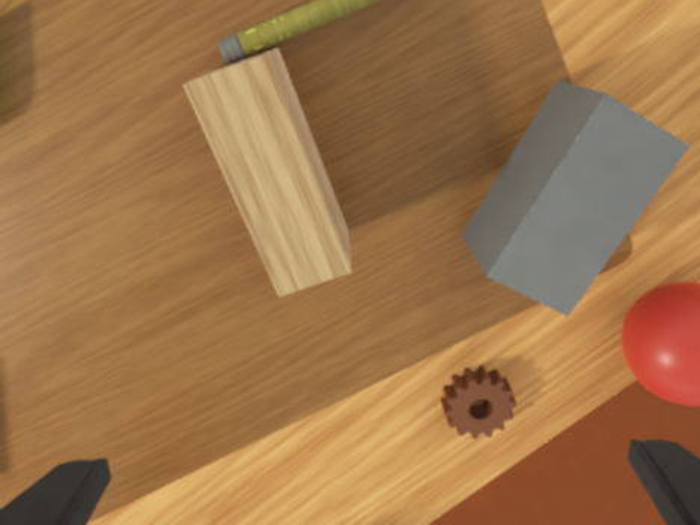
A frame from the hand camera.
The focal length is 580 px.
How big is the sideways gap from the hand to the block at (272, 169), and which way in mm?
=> 39 mm to the left.
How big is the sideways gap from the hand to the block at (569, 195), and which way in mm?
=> 90 mm to the right.
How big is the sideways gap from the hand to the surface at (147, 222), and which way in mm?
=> 114 mm to the left.
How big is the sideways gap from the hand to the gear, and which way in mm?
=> 70 mm to the right.
